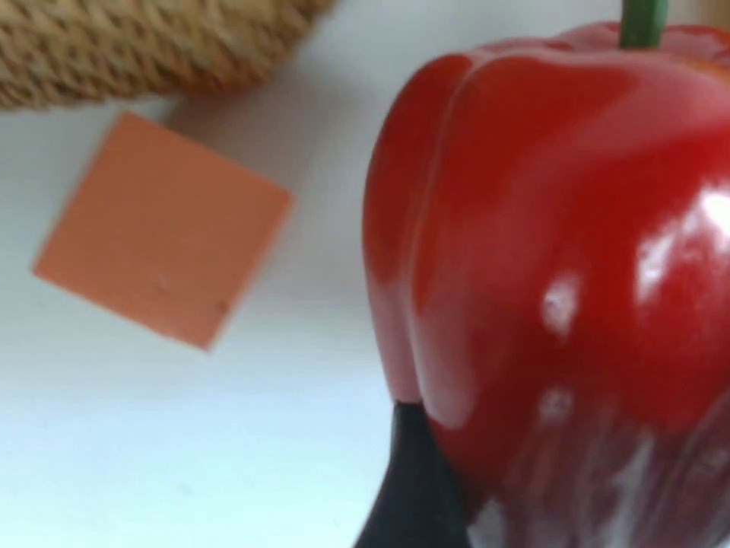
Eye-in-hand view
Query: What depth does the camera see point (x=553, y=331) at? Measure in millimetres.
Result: It's about 79 millimetres away.
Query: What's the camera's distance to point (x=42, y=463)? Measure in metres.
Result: 0.150 metres, roughly.
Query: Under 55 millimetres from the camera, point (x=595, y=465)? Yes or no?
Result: No.
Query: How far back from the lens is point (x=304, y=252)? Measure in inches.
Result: The camera is 6.3 inches from point (x=304, y=252).
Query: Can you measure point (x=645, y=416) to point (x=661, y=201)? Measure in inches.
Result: approx 1.0 inches
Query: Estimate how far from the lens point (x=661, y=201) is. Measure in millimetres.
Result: 75 millimetres from the camera.
